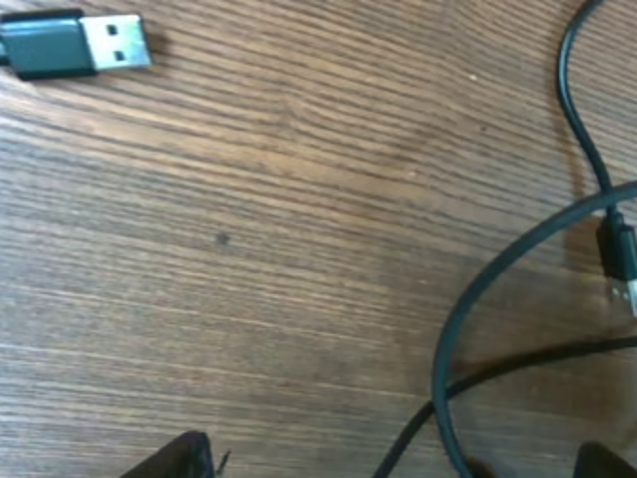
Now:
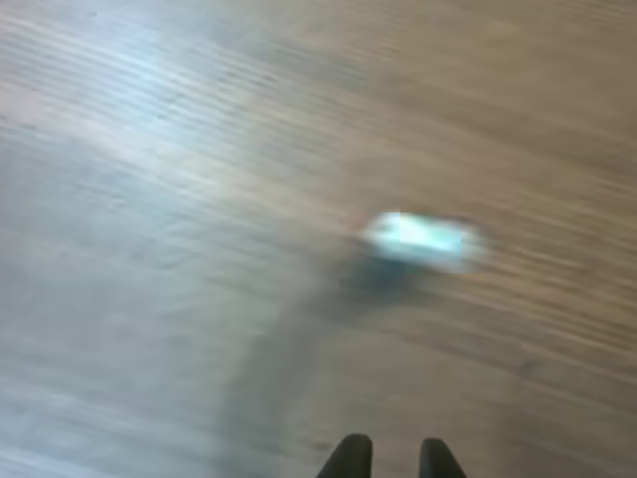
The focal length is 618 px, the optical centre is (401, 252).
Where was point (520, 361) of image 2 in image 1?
[214, 234]
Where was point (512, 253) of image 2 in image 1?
[191, 108]
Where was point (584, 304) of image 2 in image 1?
[282, 164]
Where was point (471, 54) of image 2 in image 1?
out of view
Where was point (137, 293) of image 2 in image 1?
out of view
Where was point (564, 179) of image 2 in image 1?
[245, 16]
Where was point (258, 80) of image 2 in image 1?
out of view
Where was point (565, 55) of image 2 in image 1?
out of view
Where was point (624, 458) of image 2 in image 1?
[338, 323]
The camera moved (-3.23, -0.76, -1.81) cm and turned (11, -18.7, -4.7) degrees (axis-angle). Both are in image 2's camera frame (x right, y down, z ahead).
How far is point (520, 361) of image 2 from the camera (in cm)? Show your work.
In image 1: (214, 234)
Lens distortion: small
Without the rotation = (214, 234) rotated by (-11, 18.7, 4.7) degrees = (418, 346)
Parallax in x = 418 - 520 = -102 px
Pixels from centre = 418 - 401 = 17 px
Depth = (focal length × move right - pixels from centre × move ahead) / parallax = (618 × (-3.23) - 17 × (-1.81)) / (-102) = (-1996.14 - (-30.77)) / (-102) = -1965.37 / (-102) = 19.3 cm
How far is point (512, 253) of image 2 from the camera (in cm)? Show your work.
In image 1: (191, 108)
Lens distortion: small
Without the rotation = (191, 108) rotated by (-11, 18.7, 4.7) degrees = (410, 227)
Parallax in x = 410 - 512 = -102 px
Pixels from centre = 410 - 401 = 9 px
Depth = (focal length × move right - pixels from centre × move ahead) / parallax = (618 × (-3.23) - 9 × (-1.81)) / (-102) = (-1996.14 - (-16.29)) / (-102) = -1979.85 / (-102) = 19.4 cm
